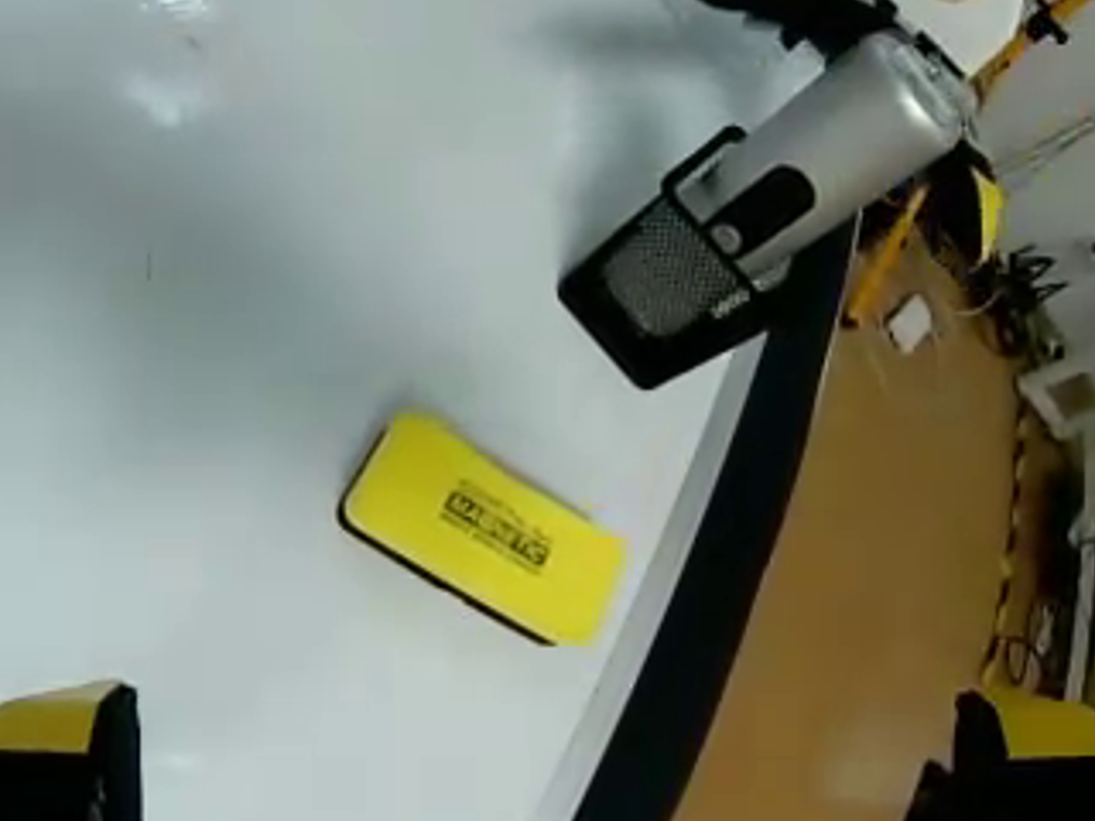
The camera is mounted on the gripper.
Let me know the depth of the yellow eraser. Give it in inches. Roughly is fine.
10 inches
Give me the longest visible dimension of the yellow eraser. Give it in inches. Roughly is fine.
4 inches
Would you say the yellow eraser is wider than 1 inch? Answer yes or no.
Yes
